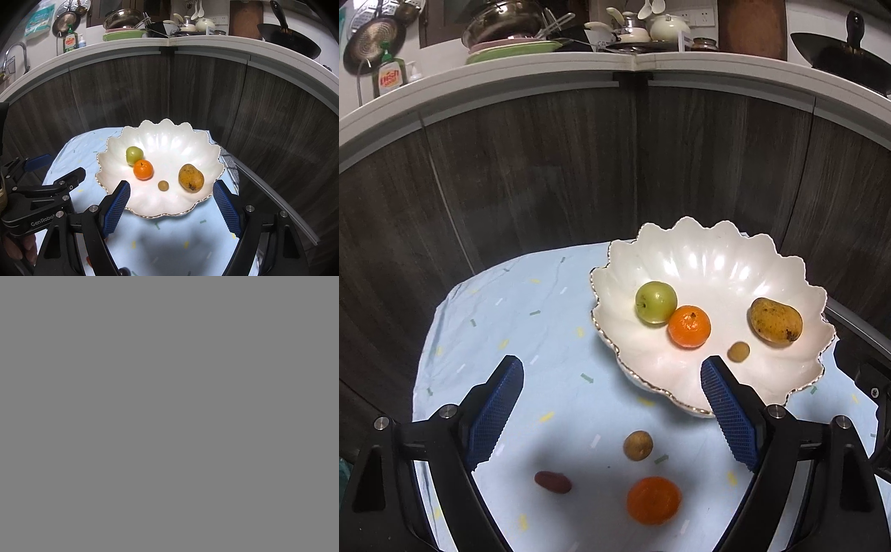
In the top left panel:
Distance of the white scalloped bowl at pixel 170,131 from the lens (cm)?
38.5
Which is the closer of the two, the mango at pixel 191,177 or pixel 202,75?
mango at pixel 191,177
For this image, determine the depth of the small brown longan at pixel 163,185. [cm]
27.3
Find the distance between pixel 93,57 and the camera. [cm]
34.1
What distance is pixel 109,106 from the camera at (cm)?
50.5
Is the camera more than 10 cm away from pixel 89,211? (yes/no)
no
